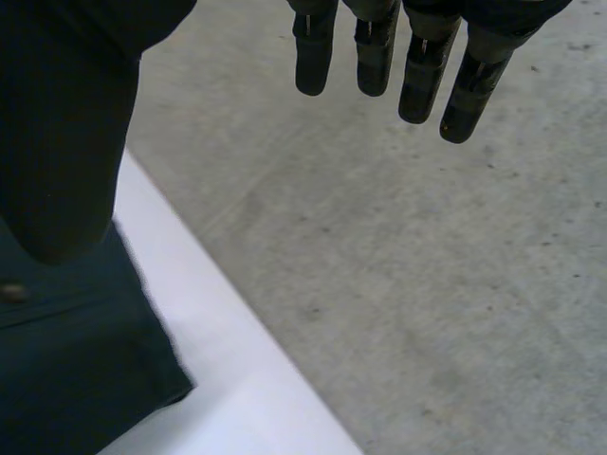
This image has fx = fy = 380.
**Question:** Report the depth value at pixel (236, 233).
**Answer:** I'd estimate 587 millimetres.

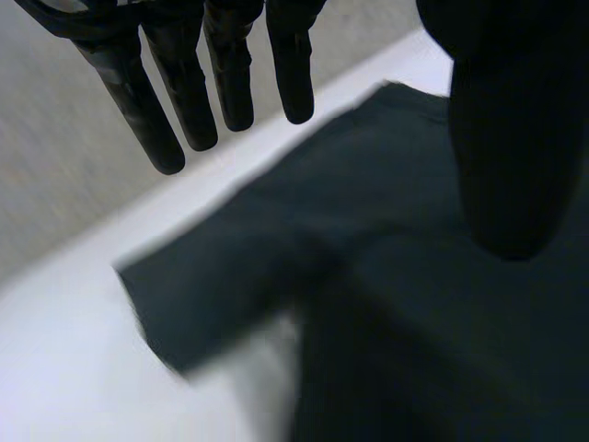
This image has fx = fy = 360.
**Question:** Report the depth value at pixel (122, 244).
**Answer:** I'd estimate 580 millimetres.

